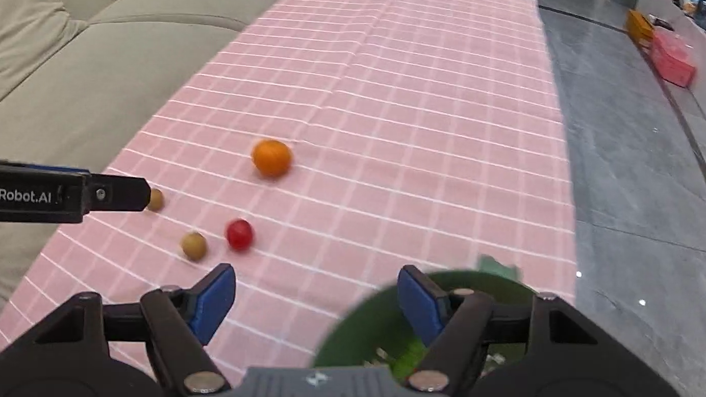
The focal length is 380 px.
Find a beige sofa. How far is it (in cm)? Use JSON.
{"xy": [69, 67], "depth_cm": 70.6}
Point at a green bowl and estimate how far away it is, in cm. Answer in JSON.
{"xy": [364, 327], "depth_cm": 25.0}
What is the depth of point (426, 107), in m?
0.503
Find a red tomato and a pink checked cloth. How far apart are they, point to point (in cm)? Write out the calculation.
Red tomato: at (238, 233), depth ≈ 36.2 cm
Pink checked cloth: at (375, 93), depth ≈ 53.1 cm
Offset in the image plane ≈ 23.5 cm
Depth offset = 53.1 - 36.2 = 16.9 cm
Distance = √(offset in the image plane² + depth offset²) = √(23.5² + 16.9²) = 28.9 cm
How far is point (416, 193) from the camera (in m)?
0.403
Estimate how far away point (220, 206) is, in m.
0.413
